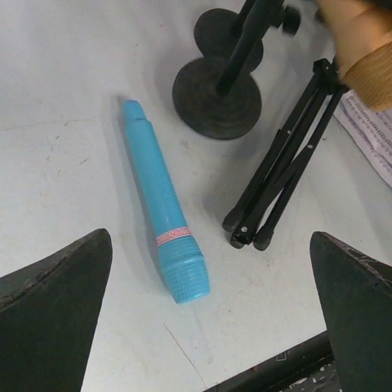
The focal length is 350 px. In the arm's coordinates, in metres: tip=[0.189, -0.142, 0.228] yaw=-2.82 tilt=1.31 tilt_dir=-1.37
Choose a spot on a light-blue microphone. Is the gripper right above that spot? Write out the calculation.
Light-blue microphone: at (165, 212)
Where the gripper would land: (117, 300)
Error right in the image ≈ 0.034 m
Error up in the image ≈ 0.083 m
Image right, in the arm's axes = (cos(yaw), sin(yaw)) = (cos(-2.82), sin(-2.82)) = (-0.949, -0.316)
Image up, in the arm's axes = (-sin(yaw), cos(yaw)) = (0.316, -0.949)
Move = error right × image right + error up × image up = 0.034 × (-0.949, -0.316) + 0.083 × (0.316, -0.949) = (-0.006, -0.090) m
New position = tip + move = (0.189, -0.142) + (-0.006, -0.090) = (0.183, -0.232) m
Distance to move = √((-0.006)² + (-0.090)²) = 0.090 m
Lined up (within 0.02 m)? 0.090 ≥ 0.02, so no
